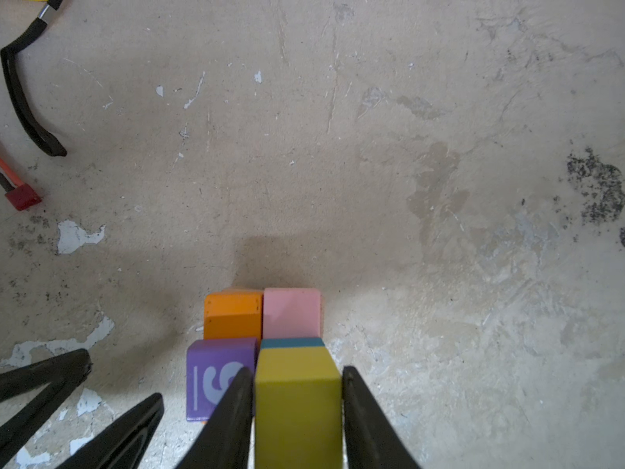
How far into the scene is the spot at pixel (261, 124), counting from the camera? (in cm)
The camera is 19.1 cm from the spot at pixel (261, 124).
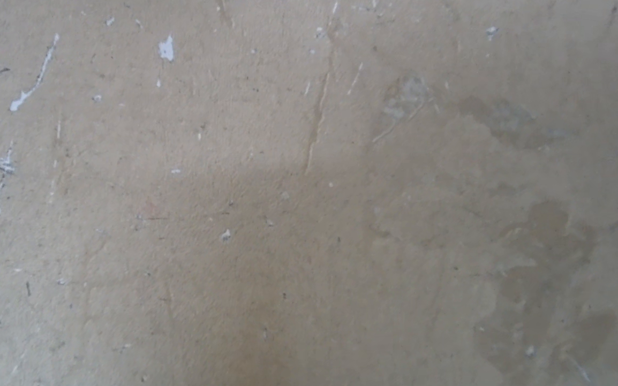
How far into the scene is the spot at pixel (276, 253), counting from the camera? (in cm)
The camera is 12.2 cm from the spot at pixel (276, 253).
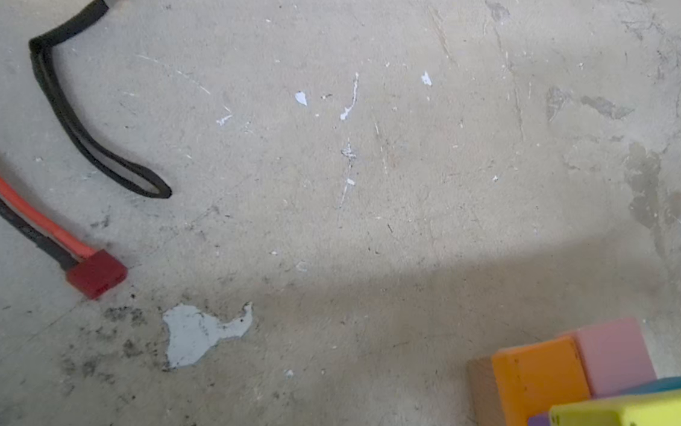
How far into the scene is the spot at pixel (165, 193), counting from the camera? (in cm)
The camera is 17.6 cm from the spot at pixel (165, 193).
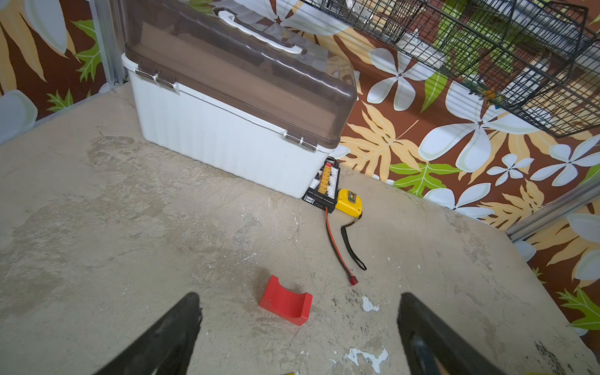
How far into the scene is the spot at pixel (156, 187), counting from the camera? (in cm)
The camera is 33.4 cm from the spot at pixel (156, 187).
